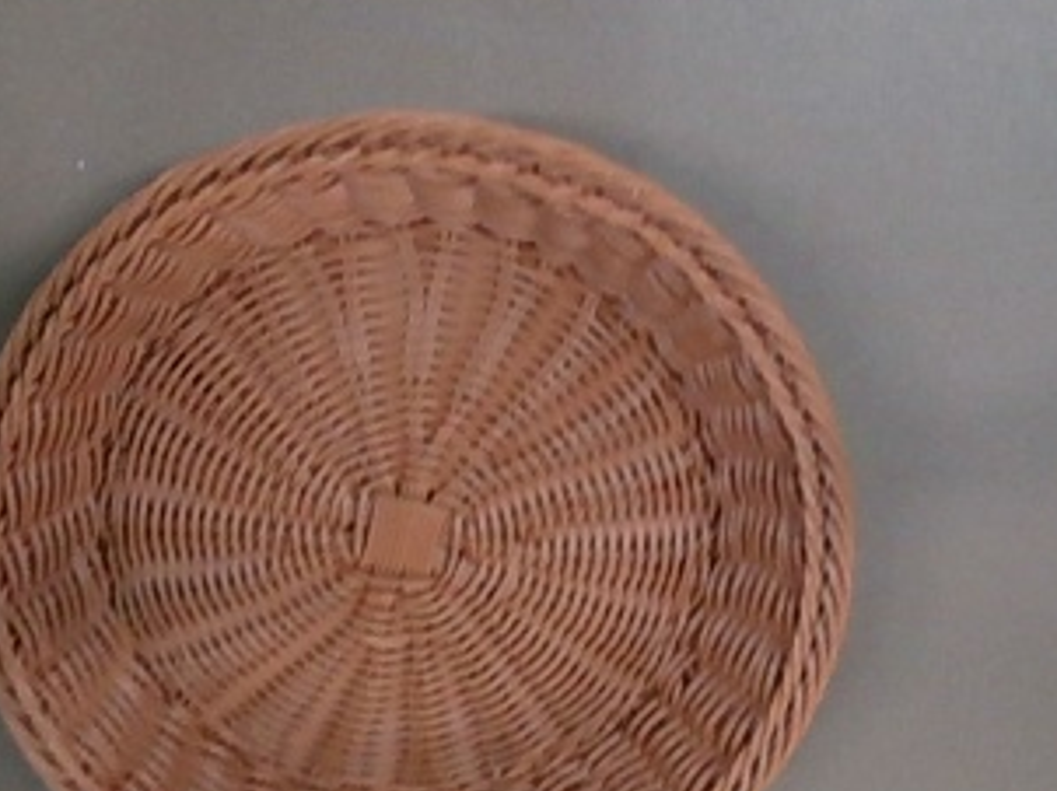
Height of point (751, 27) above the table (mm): 0
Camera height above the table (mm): 473
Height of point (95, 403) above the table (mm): 27
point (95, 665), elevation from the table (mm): 30
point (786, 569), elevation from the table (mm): 45
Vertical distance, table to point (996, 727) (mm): 0
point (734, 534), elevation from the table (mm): 23
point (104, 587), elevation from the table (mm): 19
